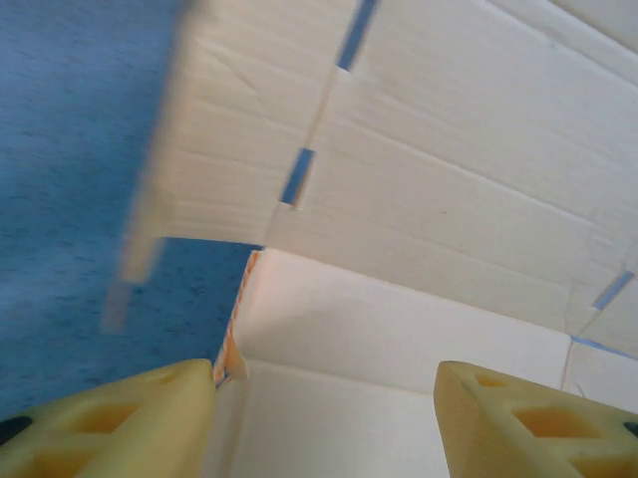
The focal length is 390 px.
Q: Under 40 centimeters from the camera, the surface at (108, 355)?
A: yes
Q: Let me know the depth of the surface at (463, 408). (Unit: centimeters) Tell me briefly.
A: 7.7 centimeters from the camera.
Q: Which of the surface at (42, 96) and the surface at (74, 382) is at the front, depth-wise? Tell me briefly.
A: I'd say the surface at (74, 382).
